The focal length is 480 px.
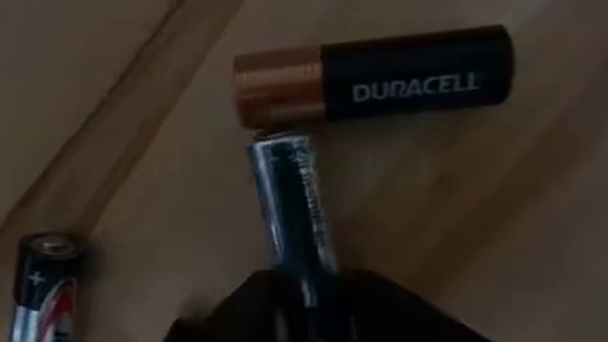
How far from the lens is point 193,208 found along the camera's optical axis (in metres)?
0.101

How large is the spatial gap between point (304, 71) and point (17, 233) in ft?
0.246

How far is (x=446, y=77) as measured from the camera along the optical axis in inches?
3.27

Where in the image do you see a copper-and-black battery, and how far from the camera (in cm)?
[375,77], 8.3 cm

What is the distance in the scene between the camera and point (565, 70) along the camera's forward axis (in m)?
0.093

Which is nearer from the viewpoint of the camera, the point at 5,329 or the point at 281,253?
the point at 281,253

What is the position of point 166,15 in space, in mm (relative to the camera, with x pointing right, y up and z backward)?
(-27, 30, -93)

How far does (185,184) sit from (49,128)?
0.102 ft

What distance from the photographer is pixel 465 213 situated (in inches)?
3.90

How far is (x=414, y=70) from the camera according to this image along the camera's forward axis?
83mm

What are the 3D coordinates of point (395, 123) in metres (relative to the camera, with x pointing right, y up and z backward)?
(0.018, 0.009, -0.096)

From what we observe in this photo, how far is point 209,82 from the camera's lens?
96mm

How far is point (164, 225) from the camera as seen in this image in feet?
0.335

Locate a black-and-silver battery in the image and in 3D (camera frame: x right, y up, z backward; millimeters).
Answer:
(42,327), at (-56, -34, -97)

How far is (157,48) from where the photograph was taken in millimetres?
94

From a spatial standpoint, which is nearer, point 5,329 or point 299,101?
point 299,101

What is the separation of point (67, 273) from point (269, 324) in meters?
0.048

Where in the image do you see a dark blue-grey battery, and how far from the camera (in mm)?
[299, 239], 88 mm
